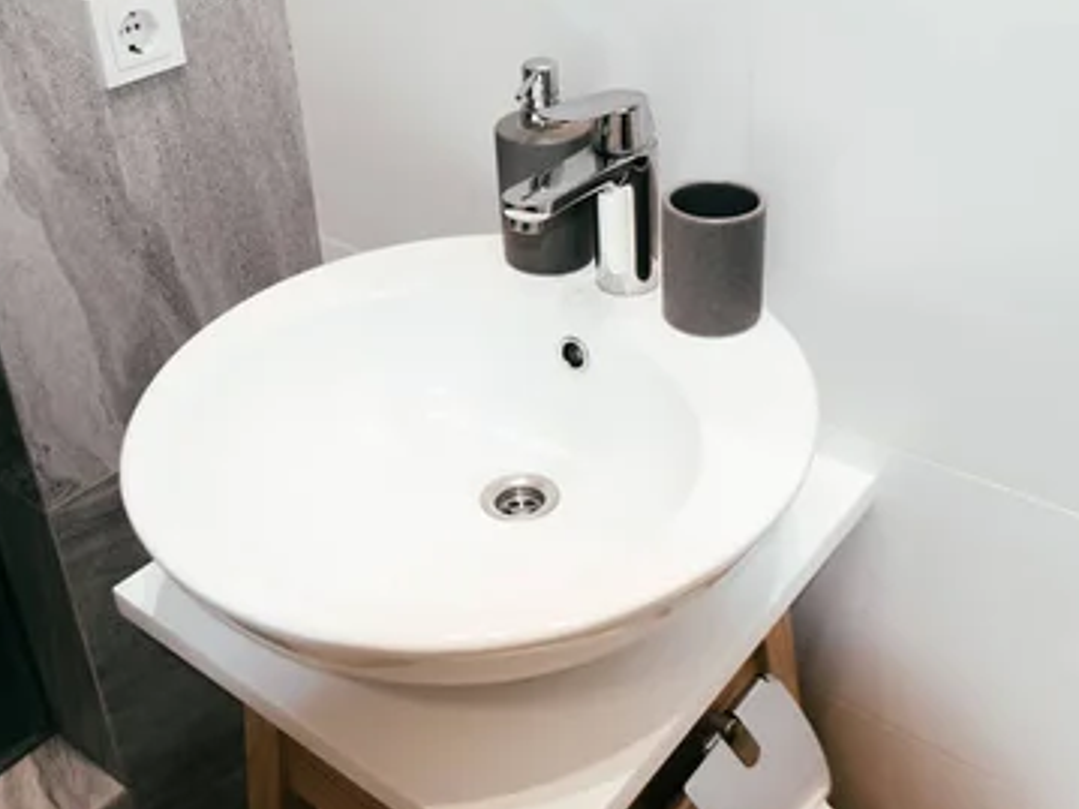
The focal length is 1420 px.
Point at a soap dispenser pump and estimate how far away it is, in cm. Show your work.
Location: (533, 160)
Endpoints: (530, 58), (554, 272)
Apparent size = √((554 − 530)² + (272 − 58)²) = 215 px
True size ≈ 15.3 cm
Depth = focal length × true size ÷ apparent size = 1420 × 15.3 ÷ 215 = 101.1 cm
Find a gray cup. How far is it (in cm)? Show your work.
Location: (713, 260)
Endpoints: (710, 335), (716, 184)
Apparent size = √((716 − 710)² + (335 − 184)²) = 151 px
True size ≈ 10.1 cm
Depth = focal length × true size ÷ apparent size = 1420 × 10.1 ÷ 151 = 95.0 cm
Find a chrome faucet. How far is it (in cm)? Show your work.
Location: (605, 184)
Endpoints: (584, 97), (617, 293)
Apparent size = √((617 − 584)² + (293 − 97)²) = 199 px
True size ≈ 13.6 cm
Depth = focal length × true size ÷ apparent size = 1420 × 13.6 ÷ 199 = 97.0 cm
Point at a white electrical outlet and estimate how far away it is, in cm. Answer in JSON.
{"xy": [136, 31], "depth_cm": 111.9}
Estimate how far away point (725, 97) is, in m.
1.00
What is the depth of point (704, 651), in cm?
90.6
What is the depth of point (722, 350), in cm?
96.2
